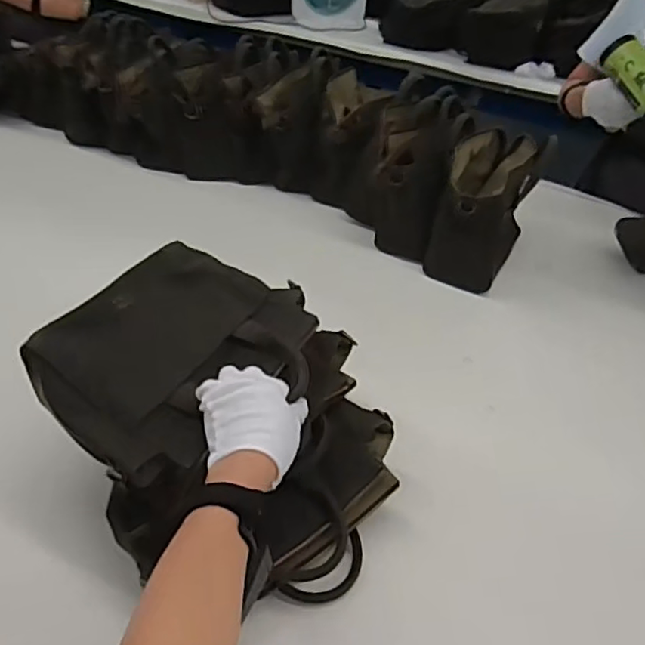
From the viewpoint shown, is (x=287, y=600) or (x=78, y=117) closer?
(x=287, y=600)

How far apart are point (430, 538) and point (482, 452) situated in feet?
0.47

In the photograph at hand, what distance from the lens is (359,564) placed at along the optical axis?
2.133 ft

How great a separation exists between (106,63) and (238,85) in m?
0.32

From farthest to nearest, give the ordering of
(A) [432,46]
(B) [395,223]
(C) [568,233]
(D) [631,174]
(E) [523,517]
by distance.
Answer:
1. (A) [432,46]
2. (D) [631,174]
3. (C) [568,233]
4. (B) [395,223]
5. (E) [523,517]

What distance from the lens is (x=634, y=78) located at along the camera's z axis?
42.66 inches

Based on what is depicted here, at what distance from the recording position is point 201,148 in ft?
4.26

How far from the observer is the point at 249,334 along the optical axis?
0.68 metres

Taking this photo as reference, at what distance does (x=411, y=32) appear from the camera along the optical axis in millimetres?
2573

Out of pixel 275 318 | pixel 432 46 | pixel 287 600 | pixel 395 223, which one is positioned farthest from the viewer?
pixel 432 46

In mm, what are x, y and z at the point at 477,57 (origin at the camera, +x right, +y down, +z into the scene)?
(642, -1096, 2494)

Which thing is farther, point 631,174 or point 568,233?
point 631,174

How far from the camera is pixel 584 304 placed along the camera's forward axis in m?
1.05

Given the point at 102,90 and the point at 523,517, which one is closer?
the point at 523,517

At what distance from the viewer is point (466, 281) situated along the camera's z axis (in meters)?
1.04

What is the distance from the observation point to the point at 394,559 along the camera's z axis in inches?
27.22

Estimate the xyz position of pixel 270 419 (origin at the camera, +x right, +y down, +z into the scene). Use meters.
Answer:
(-0.048, 0.089, 0.550)

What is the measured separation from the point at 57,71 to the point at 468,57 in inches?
69.37

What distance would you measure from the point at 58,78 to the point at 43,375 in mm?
976

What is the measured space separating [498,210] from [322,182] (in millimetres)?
408

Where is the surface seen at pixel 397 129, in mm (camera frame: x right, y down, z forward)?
(130, -335, 1046)

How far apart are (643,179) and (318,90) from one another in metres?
0.73

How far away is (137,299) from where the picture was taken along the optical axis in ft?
2.25
